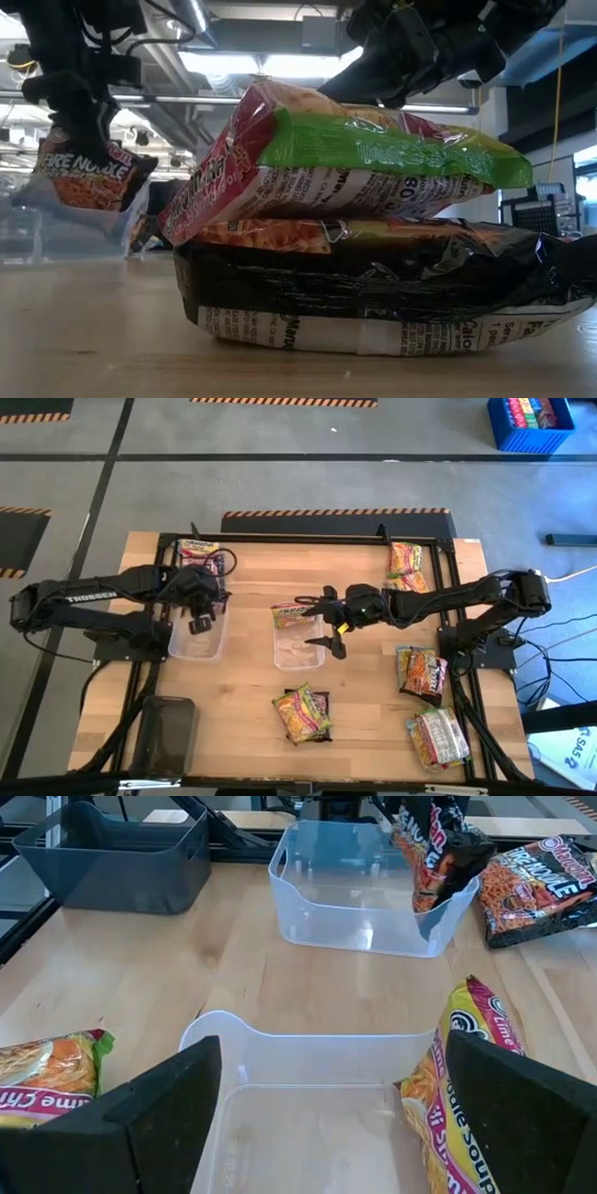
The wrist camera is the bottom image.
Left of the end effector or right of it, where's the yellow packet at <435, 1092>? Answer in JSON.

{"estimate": "right"}

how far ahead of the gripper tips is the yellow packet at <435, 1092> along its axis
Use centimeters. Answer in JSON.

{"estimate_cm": 7.5}

